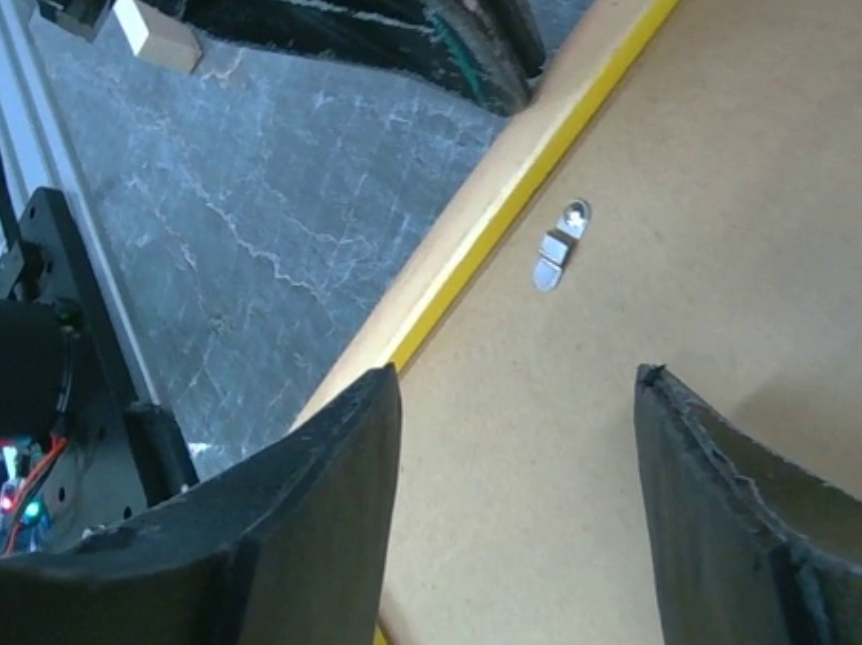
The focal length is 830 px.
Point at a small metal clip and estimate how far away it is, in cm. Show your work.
Location: (560, 240)
Endpoints: (537, 285), (582, 199)
Size in pixels = √((582 - 537)² + (285 - 199)²) = 97 px
Real size ≈ 2.4 cm
Distance from the camera = focal length × real size / size in pixels = 830 × 2.4 / 97 = 20.5 cm
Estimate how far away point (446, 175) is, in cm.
24.4
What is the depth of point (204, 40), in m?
0.343
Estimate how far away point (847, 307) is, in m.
0.158
